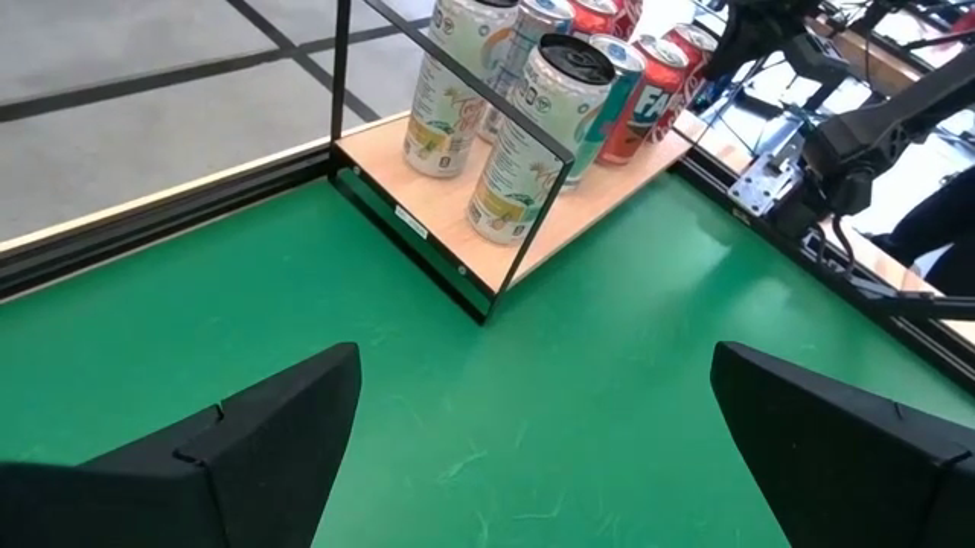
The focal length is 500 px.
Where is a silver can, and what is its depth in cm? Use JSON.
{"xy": [473, 23], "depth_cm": 33.1}
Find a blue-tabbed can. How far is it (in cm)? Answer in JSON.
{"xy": [628, 60], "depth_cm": 40.4}
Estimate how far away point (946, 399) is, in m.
0.55
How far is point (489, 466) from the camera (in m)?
0.35
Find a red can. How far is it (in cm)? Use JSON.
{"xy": [668, 61], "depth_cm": 45.7}
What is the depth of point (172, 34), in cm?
202.2
